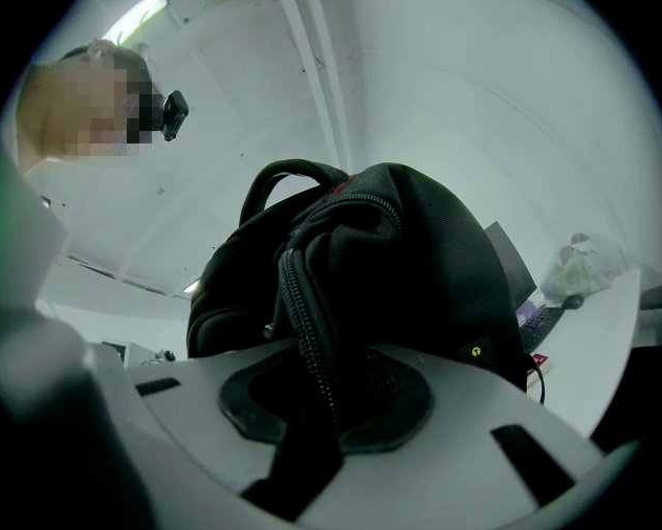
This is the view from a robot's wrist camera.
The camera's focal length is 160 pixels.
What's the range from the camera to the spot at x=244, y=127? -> I'd estimate 138.0 cm.
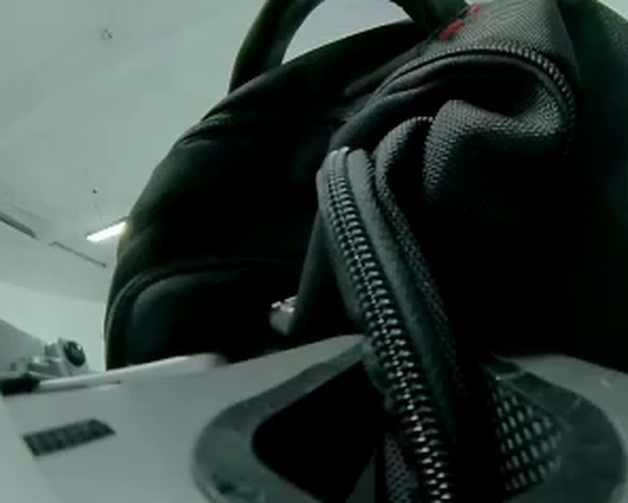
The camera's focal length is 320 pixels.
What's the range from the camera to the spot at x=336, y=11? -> I'd estimate 201.3 cm.
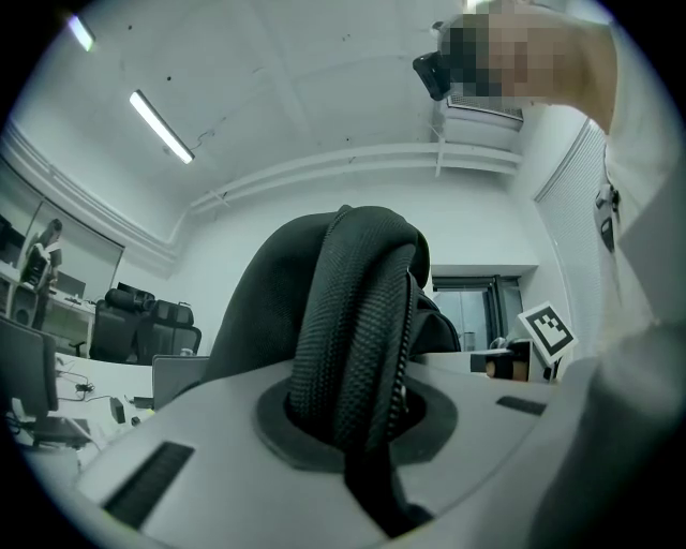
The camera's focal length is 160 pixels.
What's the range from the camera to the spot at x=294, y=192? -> I'd estimate 204.7 cm.
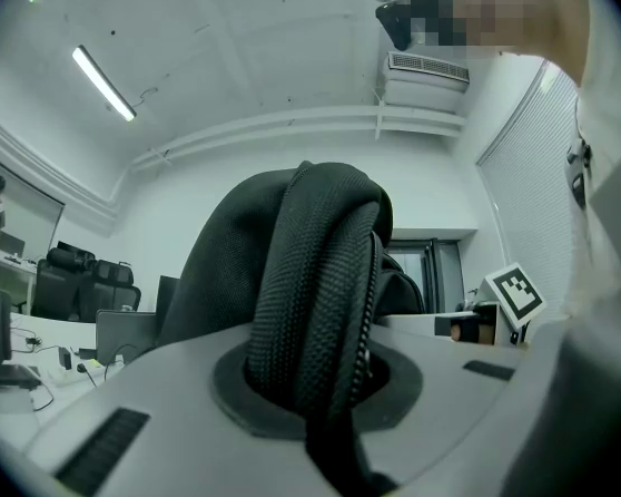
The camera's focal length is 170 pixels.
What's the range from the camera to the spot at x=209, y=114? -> I'd estimate 168.6 cm.
